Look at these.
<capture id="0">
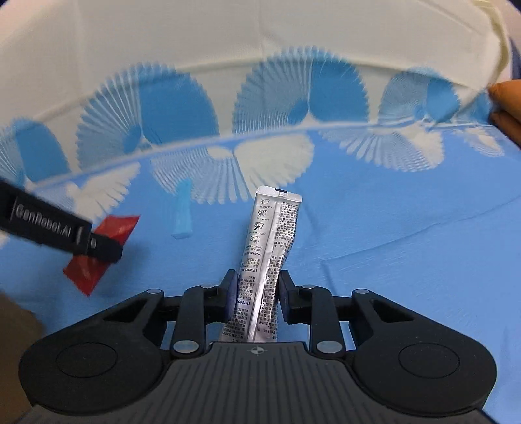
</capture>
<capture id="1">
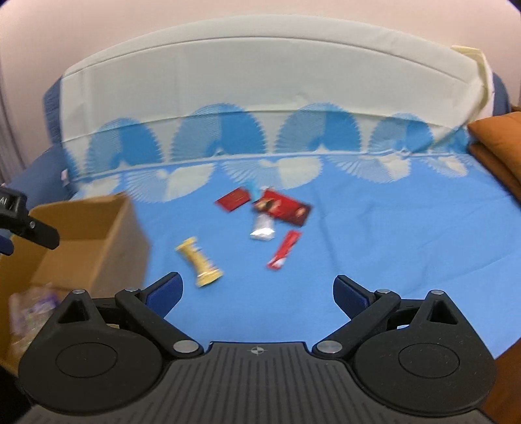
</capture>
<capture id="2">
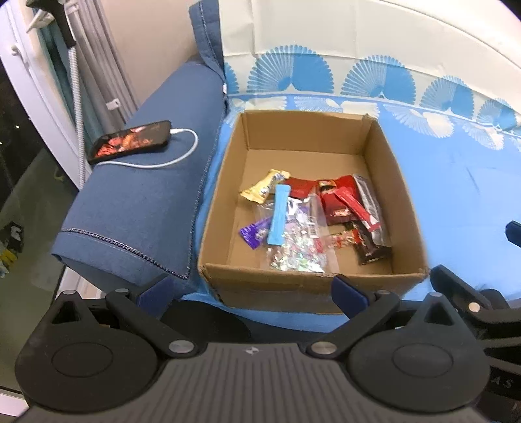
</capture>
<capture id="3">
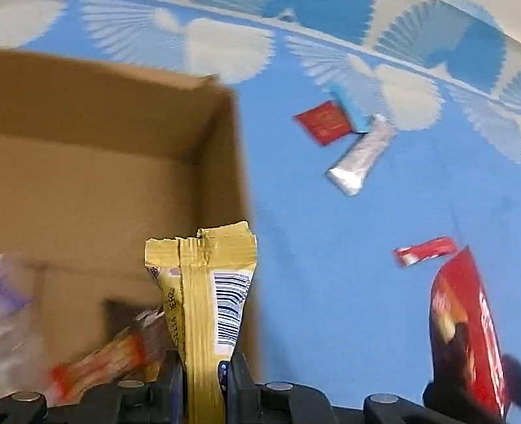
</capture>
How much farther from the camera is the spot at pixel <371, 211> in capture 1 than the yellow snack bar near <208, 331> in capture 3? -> 35.3 cm
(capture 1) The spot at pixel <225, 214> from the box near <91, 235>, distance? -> 29.6 cm
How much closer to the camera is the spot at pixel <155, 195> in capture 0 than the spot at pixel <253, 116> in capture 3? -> 24.9 cm
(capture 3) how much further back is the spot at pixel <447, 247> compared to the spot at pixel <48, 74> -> 20.1 cm
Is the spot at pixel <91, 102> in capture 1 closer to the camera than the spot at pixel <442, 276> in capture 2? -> No
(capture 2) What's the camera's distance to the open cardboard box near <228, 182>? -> 38.6 cm
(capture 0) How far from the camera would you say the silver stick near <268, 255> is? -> 15.1 cm
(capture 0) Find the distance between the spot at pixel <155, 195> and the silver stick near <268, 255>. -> 24.0 cm
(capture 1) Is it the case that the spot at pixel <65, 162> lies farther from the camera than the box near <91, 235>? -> Yes
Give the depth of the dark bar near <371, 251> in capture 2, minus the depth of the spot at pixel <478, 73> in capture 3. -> -45.5 cm
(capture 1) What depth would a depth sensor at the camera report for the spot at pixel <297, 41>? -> 53.1 cm
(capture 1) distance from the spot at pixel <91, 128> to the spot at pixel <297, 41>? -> 63.9 cm
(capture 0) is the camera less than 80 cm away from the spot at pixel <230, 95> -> Yes
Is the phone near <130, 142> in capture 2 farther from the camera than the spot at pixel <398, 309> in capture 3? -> No
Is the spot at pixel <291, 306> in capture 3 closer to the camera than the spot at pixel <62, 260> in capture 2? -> No
